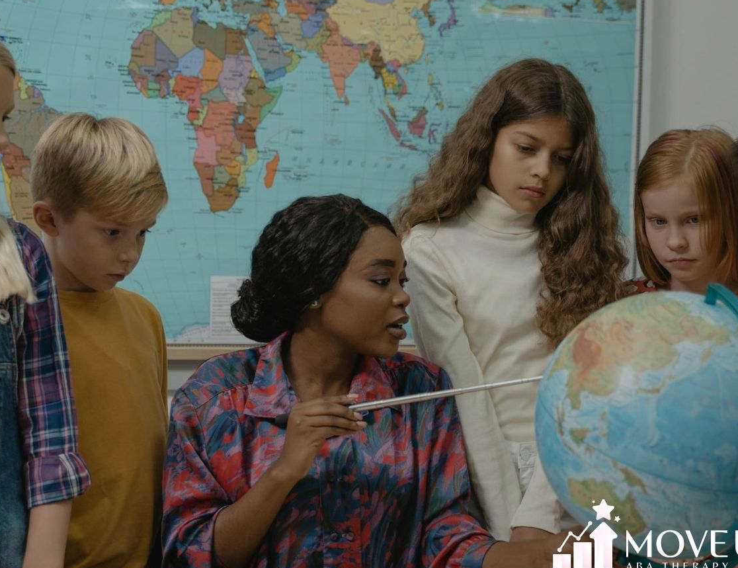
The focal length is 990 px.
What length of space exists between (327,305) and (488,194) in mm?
456

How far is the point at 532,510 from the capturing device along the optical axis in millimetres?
1715

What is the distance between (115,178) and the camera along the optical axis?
1.74 m

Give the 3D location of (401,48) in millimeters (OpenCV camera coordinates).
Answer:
(92, -671, 2835)

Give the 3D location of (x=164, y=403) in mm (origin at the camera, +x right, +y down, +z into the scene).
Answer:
(-386, 225, 1879)

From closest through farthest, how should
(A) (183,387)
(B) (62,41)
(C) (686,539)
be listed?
(C) (686,539) → (A) (183,387) → (B) (62,41)

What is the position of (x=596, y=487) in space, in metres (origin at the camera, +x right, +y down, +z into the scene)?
(0.26, 0.23, 1.12)

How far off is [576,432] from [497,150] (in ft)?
3.05

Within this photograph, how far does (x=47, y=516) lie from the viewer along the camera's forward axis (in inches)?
55.7

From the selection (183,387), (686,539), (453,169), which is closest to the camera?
(686,539)

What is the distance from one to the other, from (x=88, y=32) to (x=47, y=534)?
5.29 ft

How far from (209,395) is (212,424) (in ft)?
0.18

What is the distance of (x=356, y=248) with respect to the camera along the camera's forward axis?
5.55ft

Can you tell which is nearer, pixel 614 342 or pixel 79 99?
pixel 614 342

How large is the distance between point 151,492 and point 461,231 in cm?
76

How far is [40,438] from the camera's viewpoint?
1.45 m

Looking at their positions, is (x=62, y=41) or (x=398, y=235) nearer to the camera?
(x=398, y=235)

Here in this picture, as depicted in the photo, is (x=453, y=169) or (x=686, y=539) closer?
(x=686, y=539)

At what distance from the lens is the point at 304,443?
4.77ft

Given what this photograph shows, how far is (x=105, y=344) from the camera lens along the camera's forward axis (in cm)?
175

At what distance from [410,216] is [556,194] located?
0.30 metres

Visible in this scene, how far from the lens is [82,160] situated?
1.76 m

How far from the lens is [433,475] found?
1624mm
